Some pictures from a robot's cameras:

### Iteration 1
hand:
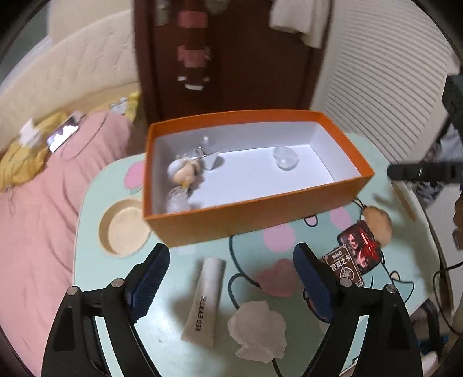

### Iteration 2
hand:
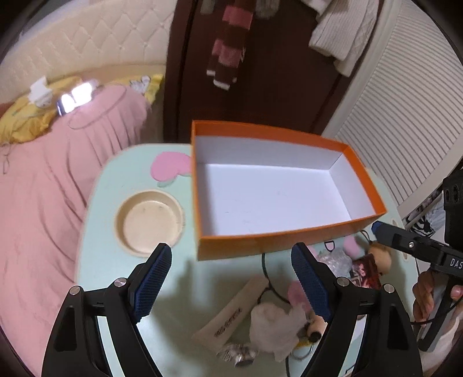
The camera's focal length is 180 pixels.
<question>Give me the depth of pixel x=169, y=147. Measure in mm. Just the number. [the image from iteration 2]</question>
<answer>234</answer>
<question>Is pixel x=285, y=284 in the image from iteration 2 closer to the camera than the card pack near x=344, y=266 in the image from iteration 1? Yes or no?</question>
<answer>No.</answer>

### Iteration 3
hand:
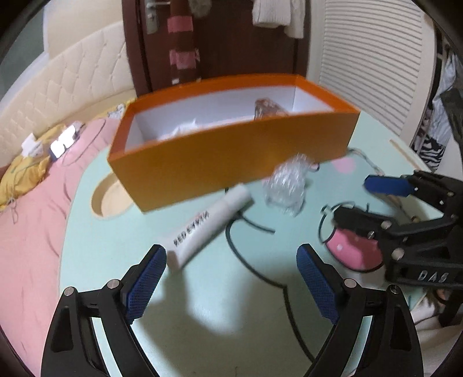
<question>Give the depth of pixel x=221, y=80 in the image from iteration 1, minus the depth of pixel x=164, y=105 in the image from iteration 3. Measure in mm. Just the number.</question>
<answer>437</answer>
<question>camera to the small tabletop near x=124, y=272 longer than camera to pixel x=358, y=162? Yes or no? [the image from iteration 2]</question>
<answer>No.</answer>
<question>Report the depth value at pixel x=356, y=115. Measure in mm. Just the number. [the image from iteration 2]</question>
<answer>618</answer>
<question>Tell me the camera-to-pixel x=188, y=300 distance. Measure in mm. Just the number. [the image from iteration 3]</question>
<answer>105</answer>
